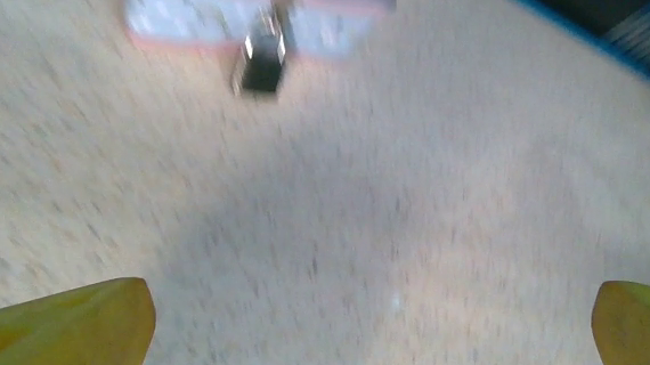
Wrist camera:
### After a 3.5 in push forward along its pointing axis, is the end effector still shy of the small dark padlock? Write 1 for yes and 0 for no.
1

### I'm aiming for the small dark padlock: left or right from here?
Left.

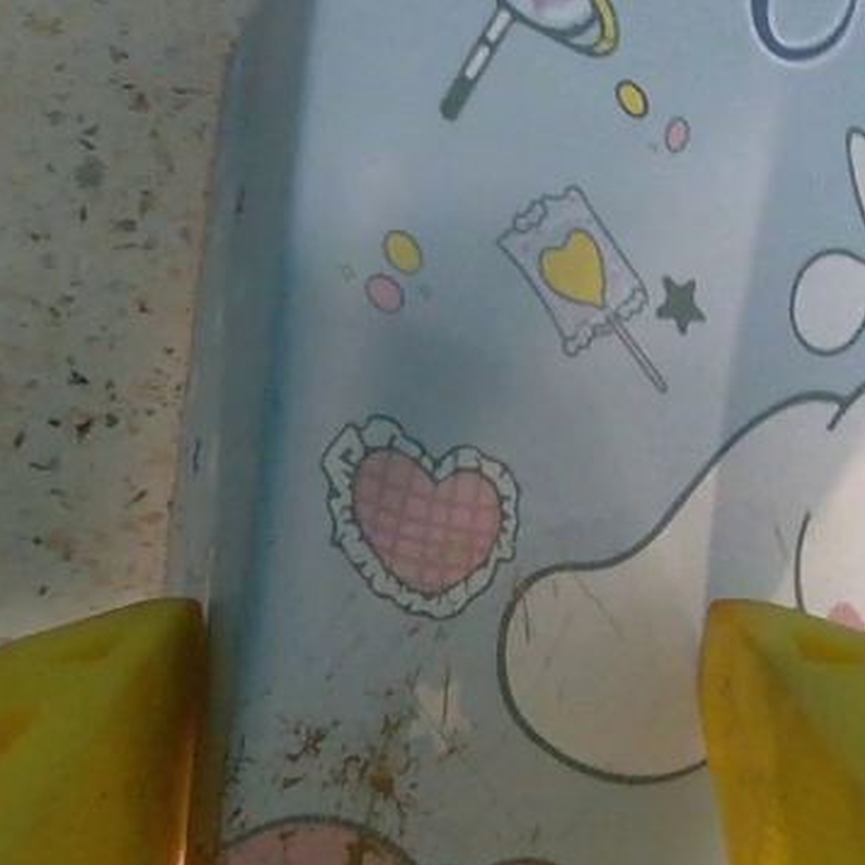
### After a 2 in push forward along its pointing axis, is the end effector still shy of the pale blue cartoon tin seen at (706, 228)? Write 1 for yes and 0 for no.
0

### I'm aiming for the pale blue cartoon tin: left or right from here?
Right.

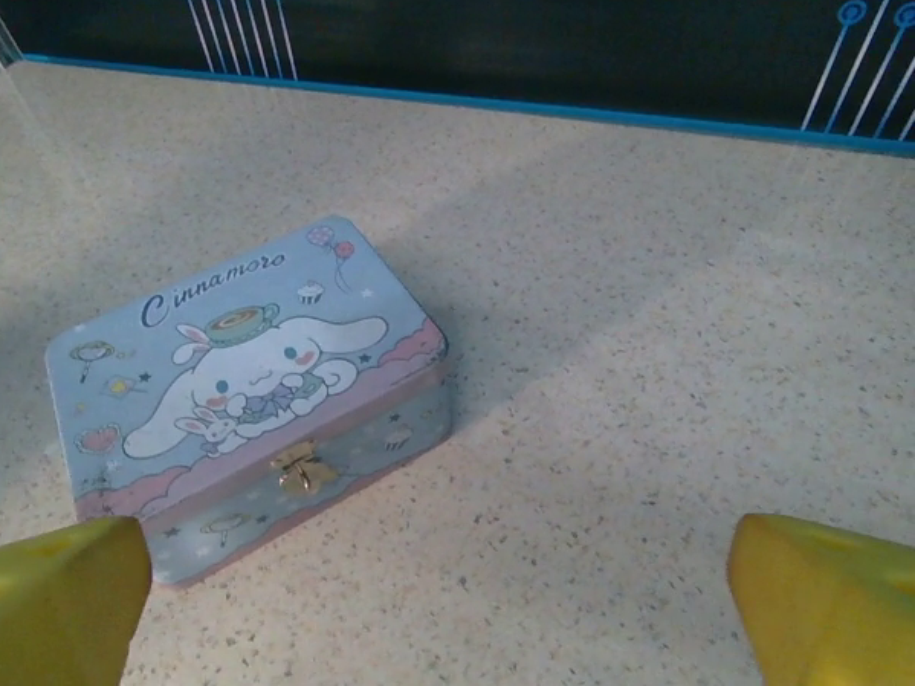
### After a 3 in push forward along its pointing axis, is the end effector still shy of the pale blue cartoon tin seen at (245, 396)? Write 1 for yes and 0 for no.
1

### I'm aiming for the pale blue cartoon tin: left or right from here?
Left.

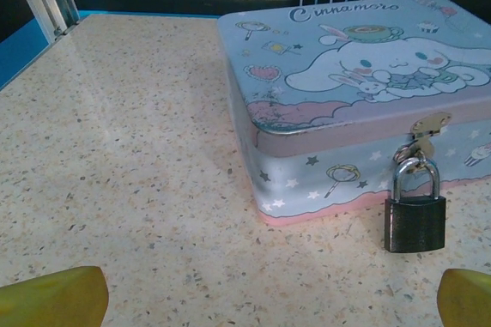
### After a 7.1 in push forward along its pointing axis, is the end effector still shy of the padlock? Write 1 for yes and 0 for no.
0

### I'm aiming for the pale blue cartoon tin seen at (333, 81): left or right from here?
Right.

